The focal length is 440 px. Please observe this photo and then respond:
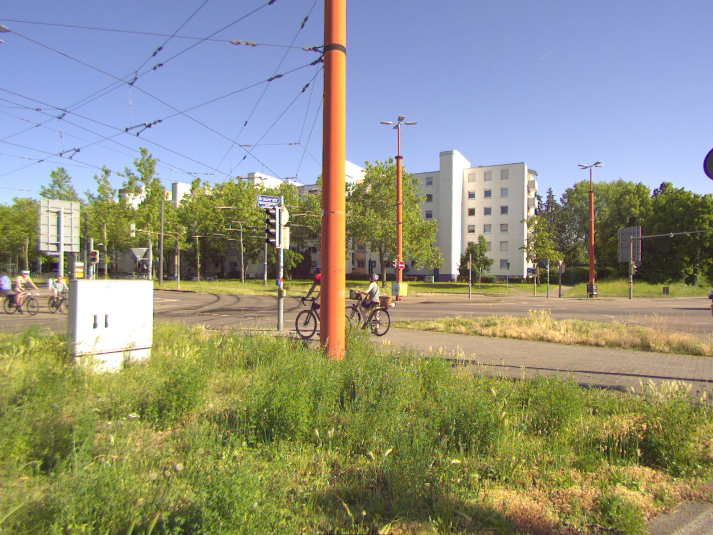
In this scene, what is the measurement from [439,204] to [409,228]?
711 inches

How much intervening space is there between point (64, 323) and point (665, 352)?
10835 millimetres

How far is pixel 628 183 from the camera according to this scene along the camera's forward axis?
76452 millimetres

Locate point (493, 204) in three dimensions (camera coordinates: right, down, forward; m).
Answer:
(22.37, -9.83, 71.41)

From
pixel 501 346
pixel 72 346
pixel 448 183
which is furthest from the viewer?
pixel 448 183

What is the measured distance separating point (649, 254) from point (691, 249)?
6.38 metres

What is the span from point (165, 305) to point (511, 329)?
18723 mm

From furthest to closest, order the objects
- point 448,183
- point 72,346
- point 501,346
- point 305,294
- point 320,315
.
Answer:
point 448,183, point 305,294, point 501,346, point 320,315, point 72,346

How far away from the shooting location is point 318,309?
7704 mm

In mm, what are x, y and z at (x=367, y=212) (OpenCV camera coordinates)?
(1306, -6266, 51846)

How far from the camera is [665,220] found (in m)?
58.0

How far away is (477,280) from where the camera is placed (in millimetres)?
61863

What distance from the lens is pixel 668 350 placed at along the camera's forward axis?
9.21 m

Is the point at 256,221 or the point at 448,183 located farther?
the point at 448,183

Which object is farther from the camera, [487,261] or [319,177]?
[487,261]

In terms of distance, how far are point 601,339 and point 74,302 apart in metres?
10.7

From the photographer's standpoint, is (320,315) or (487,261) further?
(487,261)

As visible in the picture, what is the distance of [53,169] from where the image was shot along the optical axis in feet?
181

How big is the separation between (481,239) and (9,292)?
175 ft

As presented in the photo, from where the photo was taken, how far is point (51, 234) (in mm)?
29358

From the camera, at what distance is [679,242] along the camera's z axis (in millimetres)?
55932

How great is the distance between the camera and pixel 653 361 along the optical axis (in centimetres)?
769

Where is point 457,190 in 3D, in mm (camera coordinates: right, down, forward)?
(16643, -12202, 72353)
